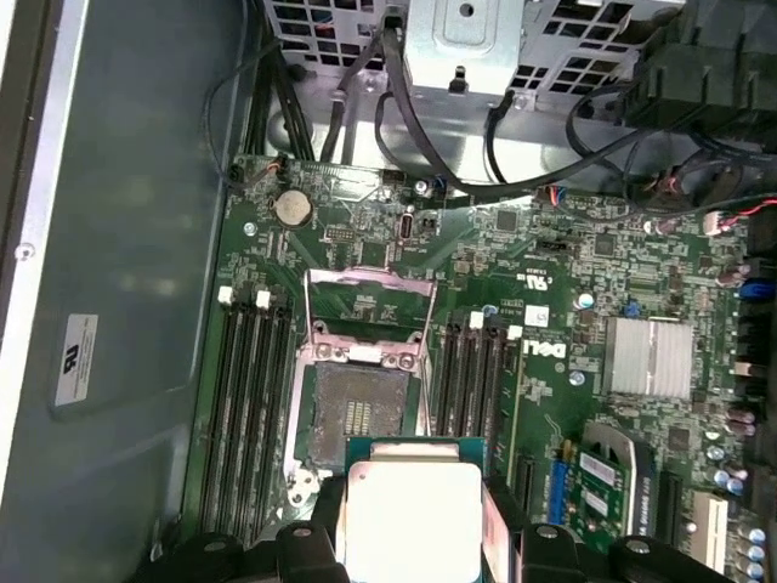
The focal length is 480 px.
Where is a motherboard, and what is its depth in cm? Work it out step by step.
Position in the image: (538, 328)
Edge pixels: (205, 346), (738, 398)
Apparent span = √((738 − 205)² + (398 − 346)²) = 536 px
True span ≈ 30.6 cm
Depth = focal length × true span ÷ apparent span = 480 × 30.6 ÷ 536 = 27.4 cm
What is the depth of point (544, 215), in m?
0.281
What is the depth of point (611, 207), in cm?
28.2
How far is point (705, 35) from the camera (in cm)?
20.9
